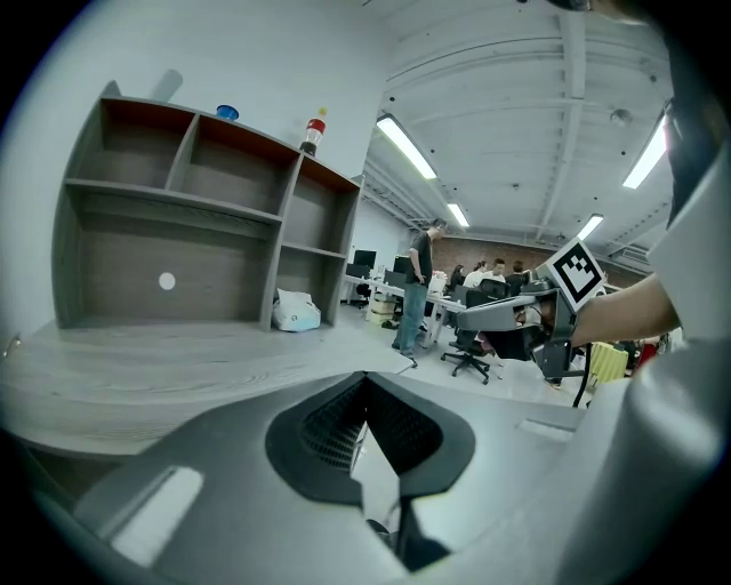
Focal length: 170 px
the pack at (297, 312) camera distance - 54.2 centimetres
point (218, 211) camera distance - 37.5 centimetres
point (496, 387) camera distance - 153.0 centimetres
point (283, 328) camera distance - 51.9 centimetres
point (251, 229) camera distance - 48.4 centimetres
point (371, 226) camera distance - 434.9 centimetres
